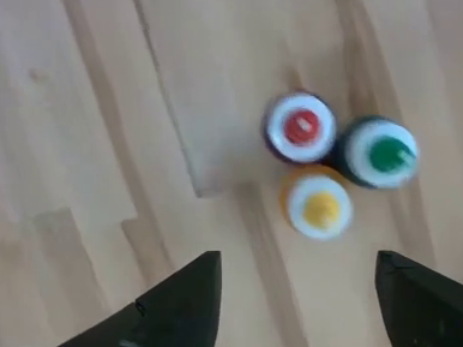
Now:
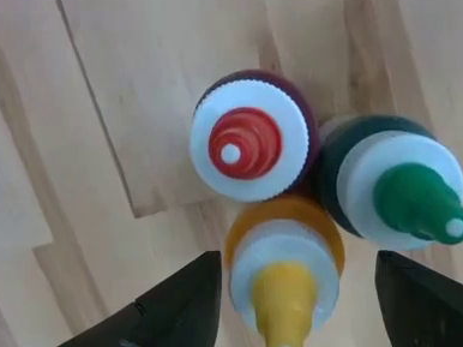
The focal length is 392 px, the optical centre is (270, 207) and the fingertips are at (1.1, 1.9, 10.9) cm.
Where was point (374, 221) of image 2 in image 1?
[372, 171]
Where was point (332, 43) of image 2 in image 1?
[336, 73]
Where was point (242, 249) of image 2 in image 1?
[289, 201]
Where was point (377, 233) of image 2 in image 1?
[373, 175]
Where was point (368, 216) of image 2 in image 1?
[368, 166]
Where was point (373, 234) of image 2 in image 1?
[372, 179]
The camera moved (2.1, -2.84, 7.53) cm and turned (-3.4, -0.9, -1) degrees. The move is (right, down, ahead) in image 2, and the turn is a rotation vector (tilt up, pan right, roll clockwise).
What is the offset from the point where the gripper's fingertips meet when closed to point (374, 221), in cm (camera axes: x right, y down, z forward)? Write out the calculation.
In image 1: (372, 171)
Lens distortion: small
Without the rotation = (372, 171) rotated by (3.4, 0.9, 1) degrees = (380, 149)
Parallax in y = 149 − 221 = -72 px
Pixels from centre = 149 − 207 = -58 px
Depth = (focal length × move down − pixels from centre × move ahead) ÷ parallax = (392 × (-2.84) − (-58) × 7.53) ÷ (-72) = (-1113.28 − (-436.74)) ÷ (-72) = -676.54 ÷ (-72) = 9.4 cm
Right of the camera = (x − centre x) × depth ÷ focal length = (374 − 270) × 9.4 ÷ 392 = 2.5 cm
Down from the camera = (y − centre y) × depth ÷ focal length = (221 − 207) × 9.4 ÷ 392 = 0.3 cm
Offset = (right, down, depth) − fingertips = (2.5, 0.3, 9.4) − (1.1, 1.9, 10.9) = (1.4, -1.6, -1.5) cm
Between the fingers? no
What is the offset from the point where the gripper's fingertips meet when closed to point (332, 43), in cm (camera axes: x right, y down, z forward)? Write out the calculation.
In image 1: (336, 73)
Lens distortion: small
Without the rotation = (336, 73) rotated by (3.4, 0.9, 1) degrees = (347, 47)
Parallax in x = 347 − 332 = 15 px
Pixels from centre = 347 − 270 = 77 px
Depth = (focal length × move right − pixels from centre × move ahead) ÷ parallax = (392 × 2.1 − 77 × 7.53) ÷ 15 = (823.2 − 579.81) ÷ 15 = 243.39 ÷ 15 = 16.2 cm
Right of the camera = (x − centre x) × depth ÷ focal length = (332 − 270) × 16.2 ÷ 392 = 2.6 cm
Down from the camera = (y − centre y) × depth ÷ focal length = (43 − 207) × 16.2 ÷ 392 = -6.8 cm
Offset = (right, down, depth) − fingertips = (2.6, -6.8, 16.2) − (1.1, 1.9, 10.9) = (1.5, -8.7, 5.3) cm
Between the fingers? no
